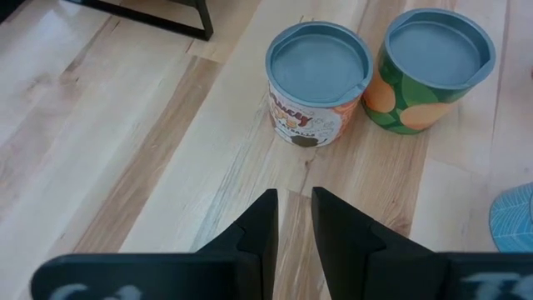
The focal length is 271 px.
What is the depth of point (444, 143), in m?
0.200
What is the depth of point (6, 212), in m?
0.191
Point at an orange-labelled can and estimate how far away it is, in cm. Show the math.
Pixel: (317, 83)
Edge pixels: (314, 20), (326, 144)
Apparent size = sqrt((326 - 314)**2 + (144 - 20)**2) = 125 px
Real size ~ 8.2 cm
Distance from the camera = focal length * real size / apparent size = 271 * 8.2 / 125 = 17.8 cm
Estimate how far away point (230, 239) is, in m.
0.064
